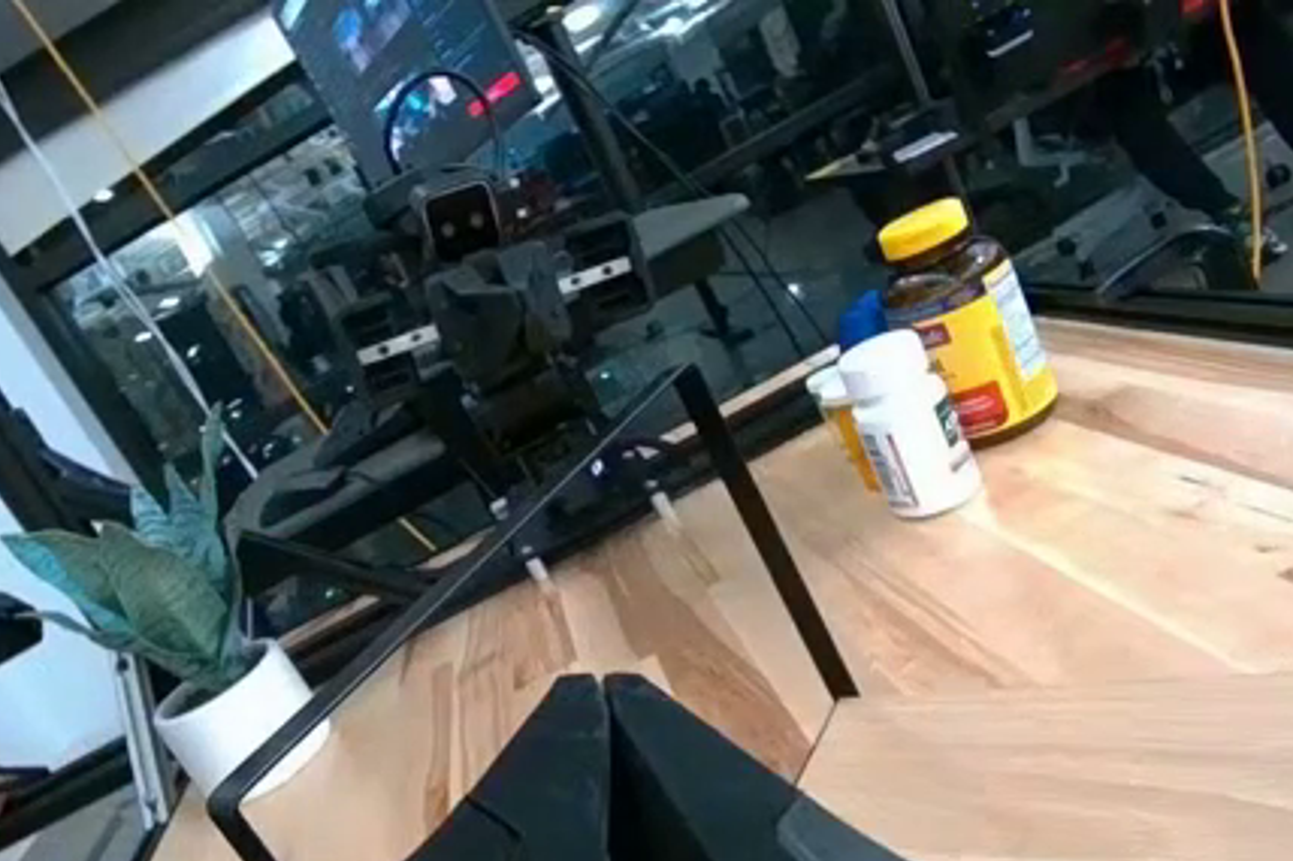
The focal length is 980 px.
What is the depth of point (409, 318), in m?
0.58
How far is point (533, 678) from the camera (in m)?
0.60
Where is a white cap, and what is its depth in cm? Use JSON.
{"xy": [886, 361], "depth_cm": 51.6}
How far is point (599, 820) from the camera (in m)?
0.07
